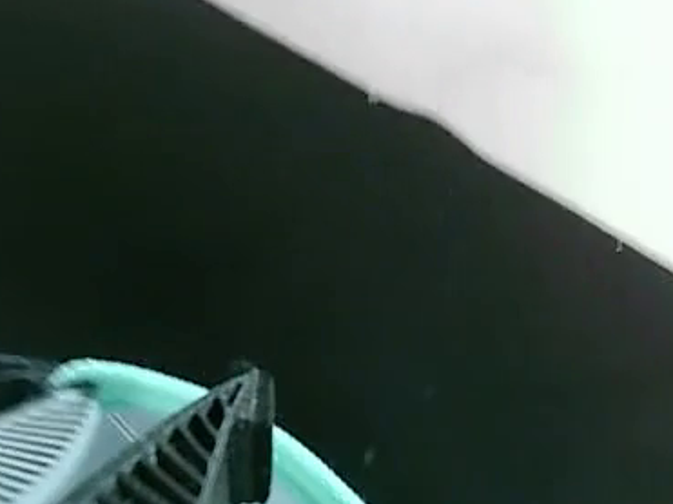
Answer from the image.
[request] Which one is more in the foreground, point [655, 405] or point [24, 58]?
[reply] Point [655, 405].
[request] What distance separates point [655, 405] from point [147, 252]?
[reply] 29.1 centimeters.
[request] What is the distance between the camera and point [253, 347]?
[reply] 44.2 centimeters.
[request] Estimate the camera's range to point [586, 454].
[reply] 41.6 centimeters.
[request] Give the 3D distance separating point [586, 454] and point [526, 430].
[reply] 3.1 centimeters.
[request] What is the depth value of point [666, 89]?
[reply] 42.6 centimeters.
